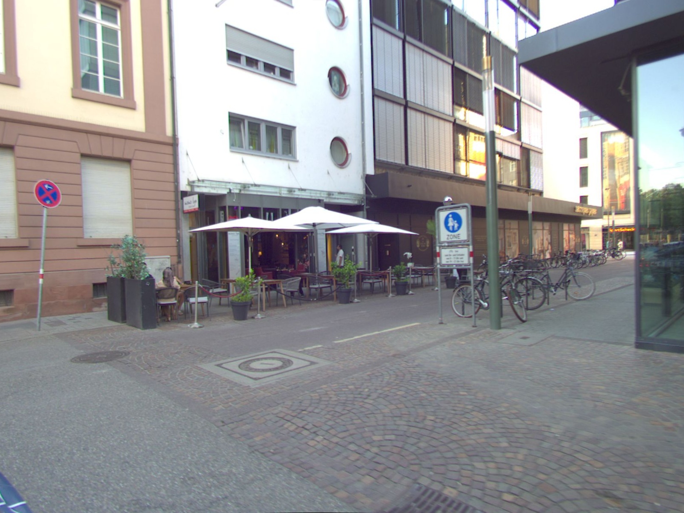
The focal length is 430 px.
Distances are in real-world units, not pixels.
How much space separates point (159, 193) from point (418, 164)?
520 inches

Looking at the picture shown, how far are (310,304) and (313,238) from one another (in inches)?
208

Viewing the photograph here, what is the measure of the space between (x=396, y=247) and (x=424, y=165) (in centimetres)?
448

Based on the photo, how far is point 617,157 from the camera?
60613 mm

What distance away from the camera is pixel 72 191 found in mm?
10651

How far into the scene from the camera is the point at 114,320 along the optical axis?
9409 mm

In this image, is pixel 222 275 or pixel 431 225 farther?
pixel 431 225

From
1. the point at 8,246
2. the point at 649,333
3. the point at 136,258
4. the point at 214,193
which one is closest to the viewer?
the point at 649,333

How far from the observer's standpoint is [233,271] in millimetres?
14097

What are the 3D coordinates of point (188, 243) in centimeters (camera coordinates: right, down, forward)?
(-473, -41, 1290)

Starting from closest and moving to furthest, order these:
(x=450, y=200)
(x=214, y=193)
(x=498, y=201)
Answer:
(x=498, y=201)
(x=214, y=193)
(x=450, y=200)

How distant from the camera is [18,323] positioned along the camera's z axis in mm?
9363

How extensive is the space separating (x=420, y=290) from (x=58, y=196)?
37.9 feet

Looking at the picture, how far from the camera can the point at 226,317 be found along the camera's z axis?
979 centimetres

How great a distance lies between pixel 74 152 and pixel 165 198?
101 inches

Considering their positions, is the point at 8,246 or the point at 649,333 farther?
the point at 8,246

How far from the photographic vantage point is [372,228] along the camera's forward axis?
1428 centimetres

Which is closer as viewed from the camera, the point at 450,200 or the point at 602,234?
the point at 450,200

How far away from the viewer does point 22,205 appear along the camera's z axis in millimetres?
9885

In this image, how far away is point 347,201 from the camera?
1807 cm

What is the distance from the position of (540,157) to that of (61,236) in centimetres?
3230

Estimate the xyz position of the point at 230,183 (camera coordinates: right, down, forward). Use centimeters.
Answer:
(-371, -235, 1397)

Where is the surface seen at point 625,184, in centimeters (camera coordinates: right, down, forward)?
(3851, -958, 6010)
